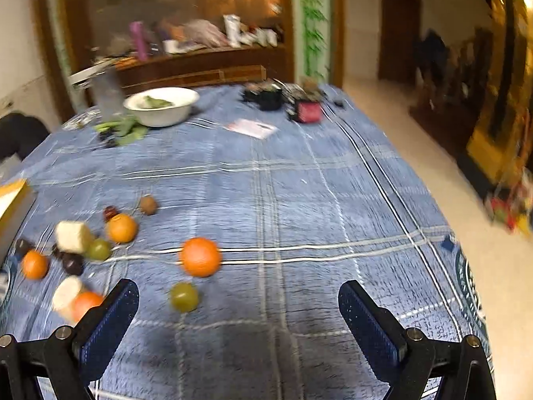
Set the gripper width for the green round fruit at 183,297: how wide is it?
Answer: 1.0in
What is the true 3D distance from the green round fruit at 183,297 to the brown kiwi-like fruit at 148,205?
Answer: 5.1in
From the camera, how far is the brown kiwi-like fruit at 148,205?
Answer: 10.4in
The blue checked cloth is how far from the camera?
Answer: 9.8in
